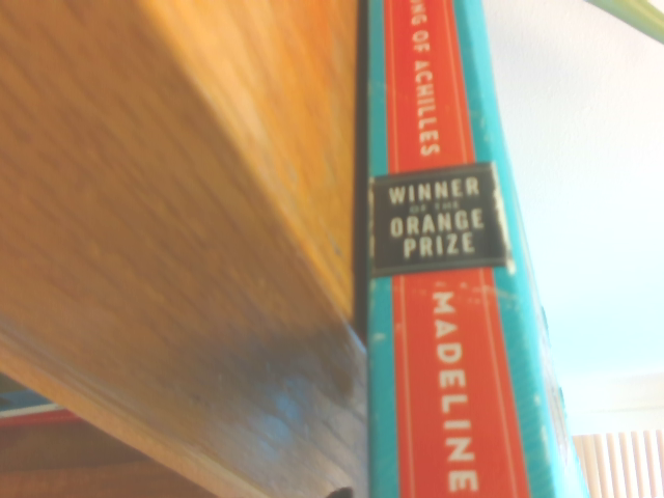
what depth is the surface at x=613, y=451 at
94.1 centimeters
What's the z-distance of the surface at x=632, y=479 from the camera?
92.3 centimeters
